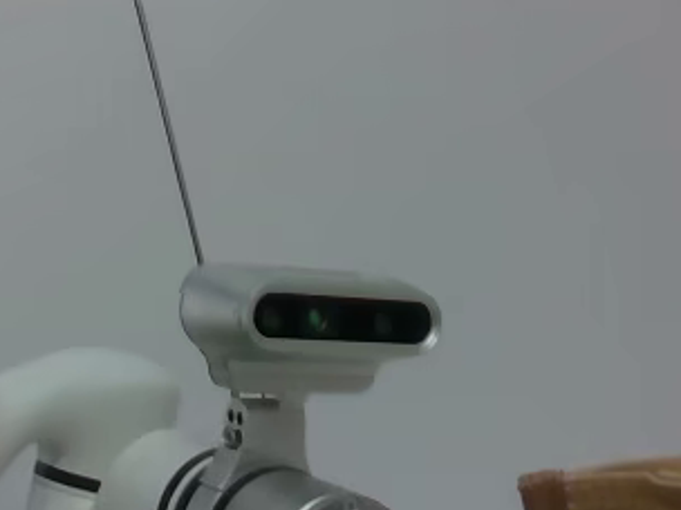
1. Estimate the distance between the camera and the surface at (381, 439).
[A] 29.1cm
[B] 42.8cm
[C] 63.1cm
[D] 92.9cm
[D] 92.9cm
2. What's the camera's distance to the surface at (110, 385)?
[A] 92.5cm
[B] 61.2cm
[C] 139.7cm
[B] 61.2cm
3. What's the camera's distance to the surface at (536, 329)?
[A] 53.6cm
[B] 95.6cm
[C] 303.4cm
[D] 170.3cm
[B] 95.6cm
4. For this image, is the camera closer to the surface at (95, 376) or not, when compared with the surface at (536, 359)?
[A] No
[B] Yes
[B] Yes
